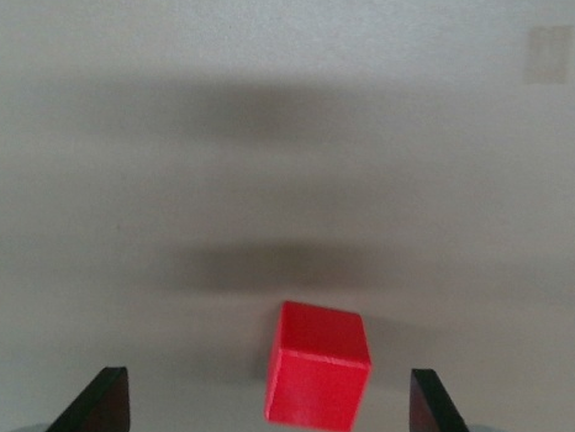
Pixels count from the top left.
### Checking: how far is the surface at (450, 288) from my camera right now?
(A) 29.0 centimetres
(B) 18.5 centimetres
(A)

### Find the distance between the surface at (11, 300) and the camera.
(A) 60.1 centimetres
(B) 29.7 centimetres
(B)

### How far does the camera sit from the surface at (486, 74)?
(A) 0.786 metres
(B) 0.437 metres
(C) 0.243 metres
(C)

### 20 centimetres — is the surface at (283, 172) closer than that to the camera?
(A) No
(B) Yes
(A)

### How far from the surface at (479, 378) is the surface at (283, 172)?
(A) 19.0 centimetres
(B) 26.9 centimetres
(A)

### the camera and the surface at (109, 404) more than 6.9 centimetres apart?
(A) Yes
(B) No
(A)

